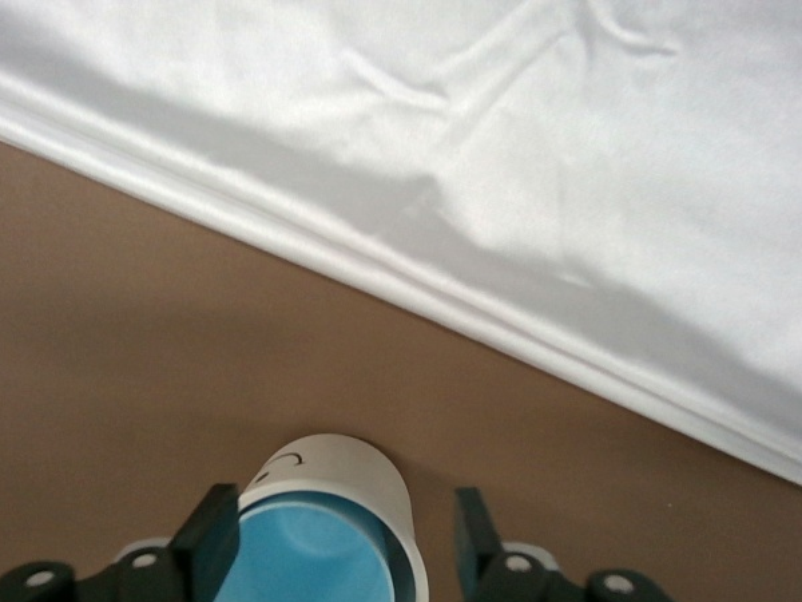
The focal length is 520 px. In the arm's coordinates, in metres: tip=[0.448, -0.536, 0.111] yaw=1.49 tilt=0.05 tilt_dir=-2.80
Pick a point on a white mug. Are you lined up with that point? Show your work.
White mug: pixel (348, 479)
Going straight down, the gripper lands at: (354, 481)
Error right in the image ≈ -0.003 m
Error up in the image ≈ -0.001 m
Image right, in the arm's axes = (cos(yaw), sin(yaw)) = (cos(1.49), sin(1.49)) = (0.081, 0.997)
Image up, in the arm's axes = (-sin(yaw), cos(yaw)) = (-0.997, 0.081)
Move = error right × image right + error up × image up = -0.003 × (0.081, 0.997) + (-0.001) × (-0.997, 0.081) = (0.001, -0.003) m
Target = tip + move = (0.448, -0.536) + (0.001, -0.003) = (0.449, -0.539) m
Distance to move = √(0.001² + (-0.003)²) = 0.003 m
Lined up (within 0.02 m)? 0.003 < 0.02, so yes
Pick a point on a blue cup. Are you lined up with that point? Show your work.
Blue cup: pixel (305, 578)
Going straight down, the gripper lands at: (354, 481)
Error right in the image ≈ -0.022 m
Error up in the image ≈ -0.043 m
Image right, in the arm's axes = (cos(yaw), sin(yaw)) = (cos(1.49), sin(1.49)) = (0.081, 0.997)
Image up, in the arm's axes = (-sin(yaw), cos(yaw)) = (-0.997, 0.081)
Move = error right × image right + error up × image up = -0.022 × (0.081, 0.997) + (-0.043) × (-0.997, 0.081) = (0.041, -0.025) m
Target = tip + move = (0.448, -0.536) + (0.041, -0.025) = (0.489, -0.561) m
Distance to move = √(0.041² + (-0.025)²) = 0.048 m
Lined up (within 0.02 m)? 0.048 ≥ 0.02, so no
